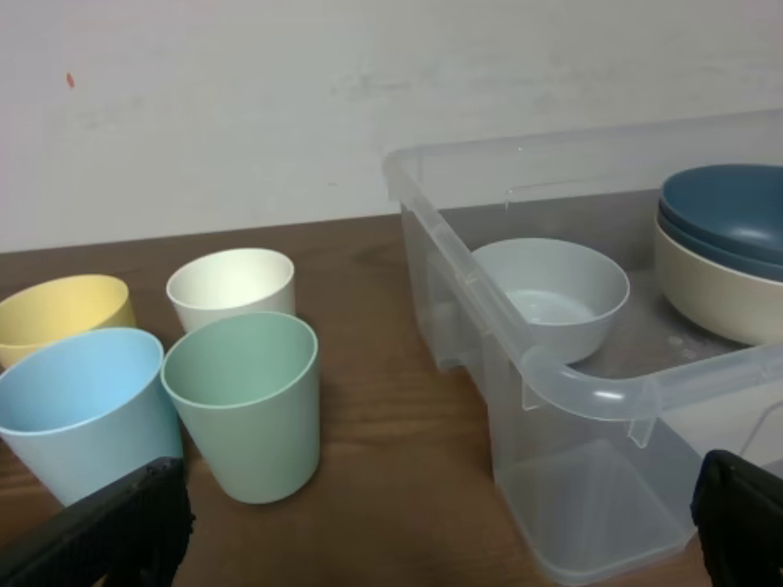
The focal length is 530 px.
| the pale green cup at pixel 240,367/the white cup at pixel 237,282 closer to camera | the pale green cup |
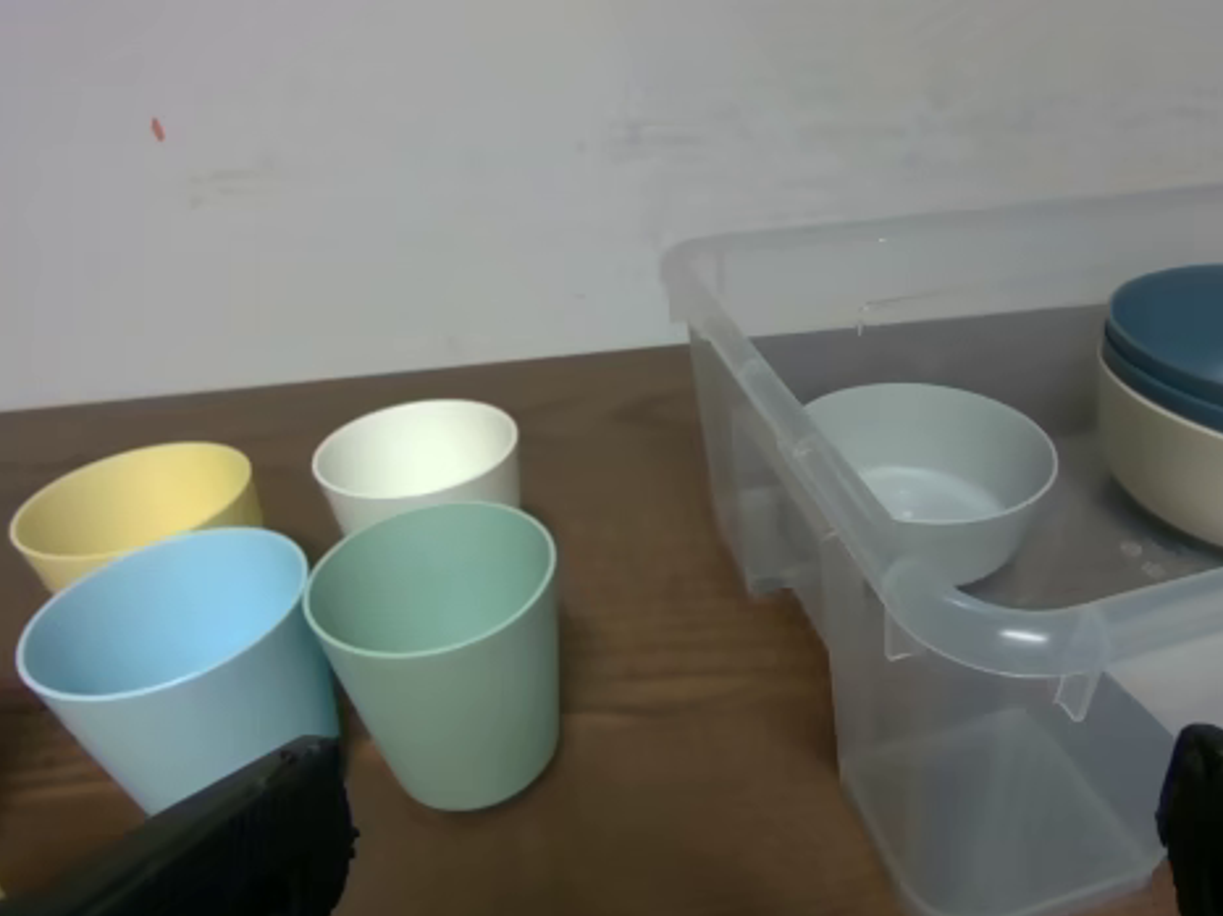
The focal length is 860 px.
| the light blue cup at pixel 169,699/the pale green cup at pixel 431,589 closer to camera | the light blue cup |
